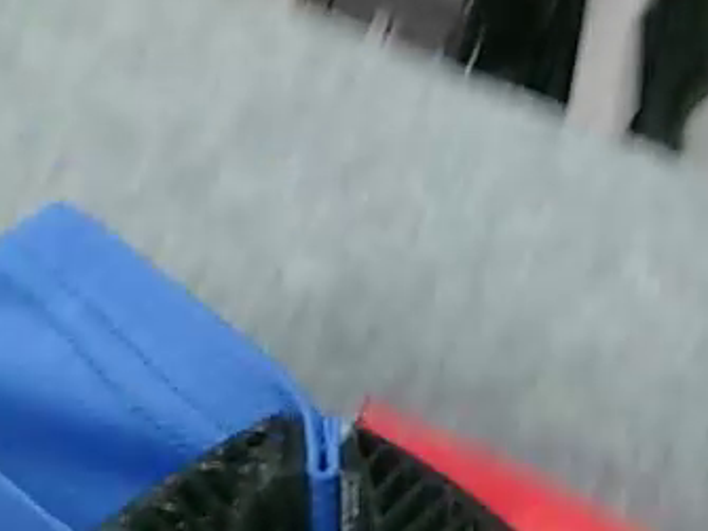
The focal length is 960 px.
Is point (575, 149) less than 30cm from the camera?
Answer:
No.
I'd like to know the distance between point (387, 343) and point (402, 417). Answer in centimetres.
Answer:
2.6cm.
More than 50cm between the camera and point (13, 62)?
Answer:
No.
